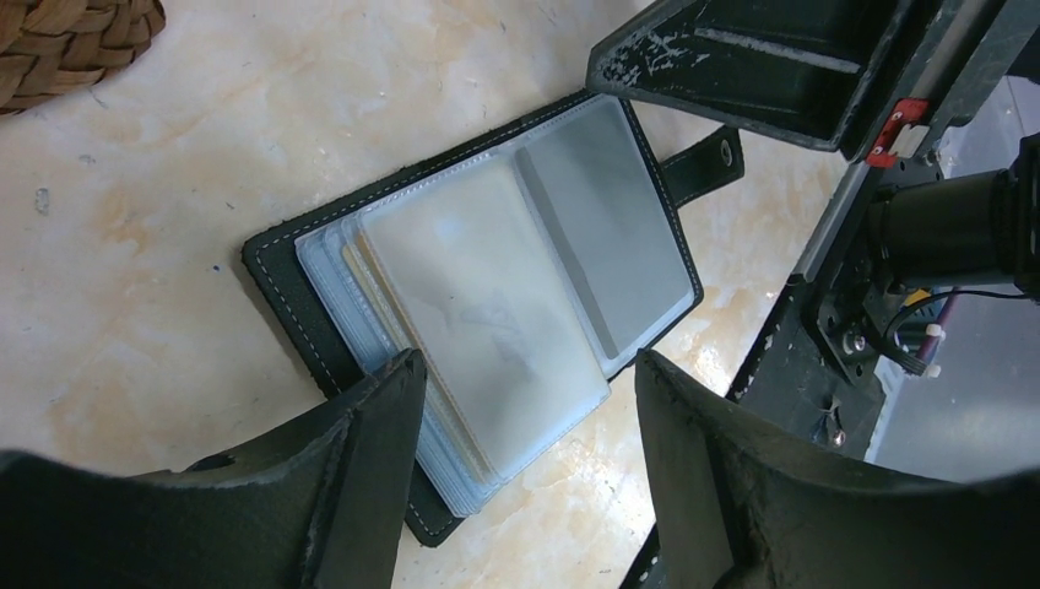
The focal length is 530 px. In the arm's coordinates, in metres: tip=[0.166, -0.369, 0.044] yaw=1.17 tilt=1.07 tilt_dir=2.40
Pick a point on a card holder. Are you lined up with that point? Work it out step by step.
Card holder: pixel (319, 338)
Spot straight below the gripper: (493, 361)
Gap right in the picture ≈ -0.052 m
Gap up in the picture ≈ 0.006 m
Picture right, in the arm's axes = (cos(yaw), sin(yaw)) = (cos(1.17), sin(1.17)) = (0.390, 0.921)
Picture up, in the arm's axes = (-sin(yaw), cos(yaw)) = (-0.921, 0.390)
Move = gap right × picture right + gap up × picture up = -0.052 × (0.390, 0.921) + 0.006 × (-0.921, 0.390) = (-0.026, -0.046) m
Target = tip + move = (0.166, -0.369) + (-0.026, -0.046) = (0.140, -0.415) m
Distance to move = √((-0.026)² + (-0.046)²) = 0.053 m
Lined up (within 0.02 m)? 0.053 ≥ 0.02, so no
